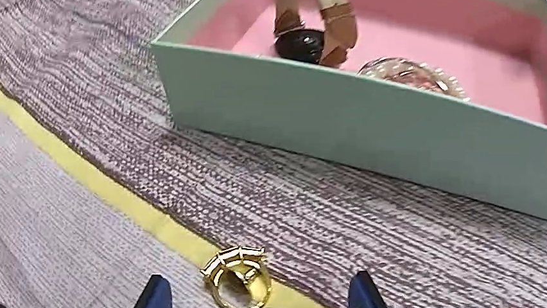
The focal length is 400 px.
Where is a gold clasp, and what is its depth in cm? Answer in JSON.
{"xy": [235, 263], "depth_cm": 14.1}
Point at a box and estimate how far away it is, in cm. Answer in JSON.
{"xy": [528, 144], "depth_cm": 12.2}
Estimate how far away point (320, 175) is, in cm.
16.9
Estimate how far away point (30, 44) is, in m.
0.238
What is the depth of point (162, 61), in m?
0.163
